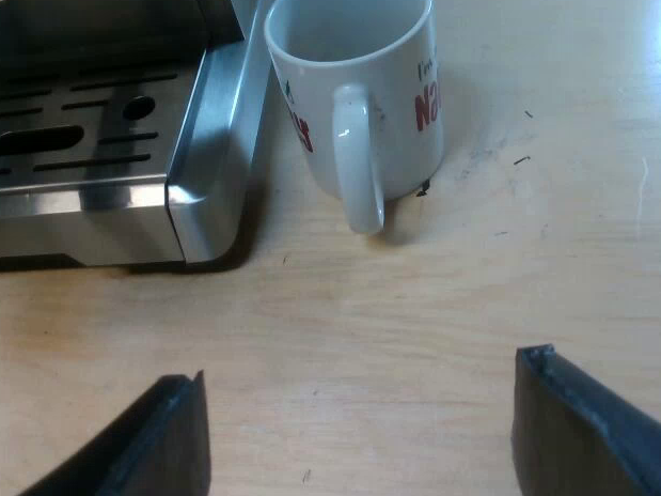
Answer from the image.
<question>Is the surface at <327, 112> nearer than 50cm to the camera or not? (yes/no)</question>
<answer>yes</answer>
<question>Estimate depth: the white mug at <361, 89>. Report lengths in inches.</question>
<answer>Roughly 11.7in.</answer>
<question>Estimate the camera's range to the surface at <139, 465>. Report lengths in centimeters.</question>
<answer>8.1cm.</answer>
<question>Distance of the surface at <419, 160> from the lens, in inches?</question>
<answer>The depth is 13.8in.</answer>
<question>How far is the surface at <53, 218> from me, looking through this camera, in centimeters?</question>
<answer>The camera is 33.6cm from the surface at <53, 218>.</answer>
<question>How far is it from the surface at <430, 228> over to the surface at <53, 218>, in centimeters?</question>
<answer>Roughly 19.3cm.</answer>
